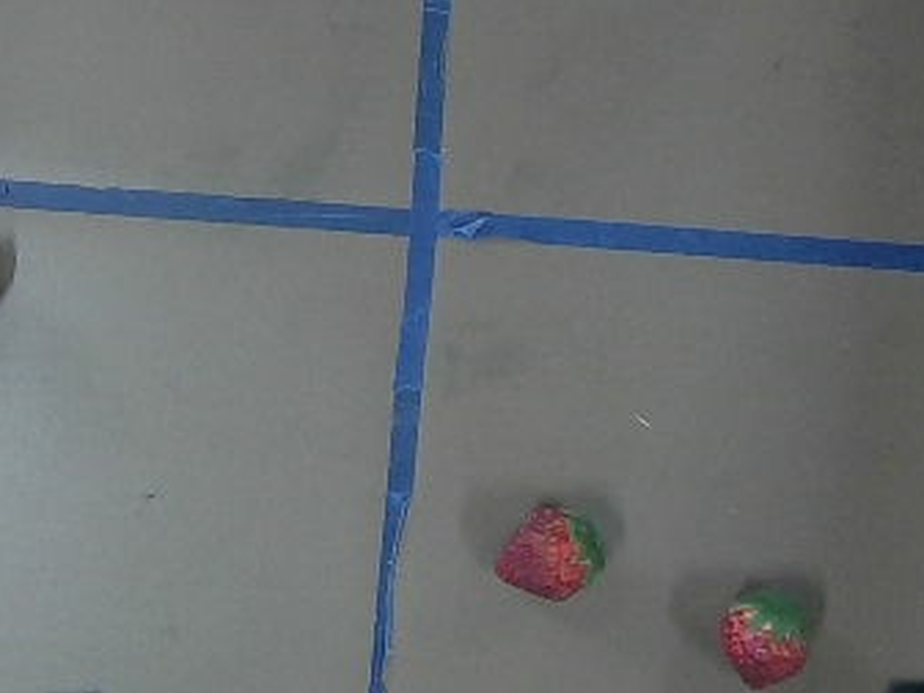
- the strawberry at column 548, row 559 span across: 0.032 m
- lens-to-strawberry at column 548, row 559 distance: 0.450 m
